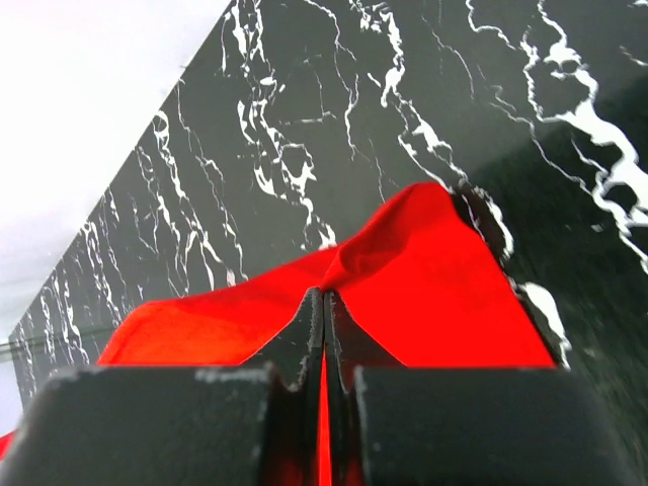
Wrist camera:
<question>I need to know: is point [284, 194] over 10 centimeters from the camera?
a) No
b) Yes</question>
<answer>b</answer>
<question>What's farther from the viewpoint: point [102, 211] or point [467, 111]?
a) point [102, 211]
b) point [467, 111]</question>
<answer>a</answer>
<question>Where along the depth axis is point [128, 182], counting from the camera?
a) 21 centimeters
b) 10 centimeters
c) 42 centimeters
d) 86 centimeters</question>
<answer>c</answer>
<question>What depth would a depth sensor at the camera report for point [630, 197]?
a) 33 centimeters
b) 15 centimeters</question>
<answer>b</answer>
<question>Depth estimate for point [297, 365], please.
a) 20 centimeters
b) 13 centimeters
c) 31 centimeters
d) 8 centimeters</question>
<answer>d</answer>
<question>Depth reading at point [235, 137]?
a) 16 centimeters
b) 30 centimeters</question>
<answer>b</answer>
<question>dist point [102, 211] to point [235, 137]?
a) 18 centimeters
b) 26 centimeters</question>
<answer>b</answer>
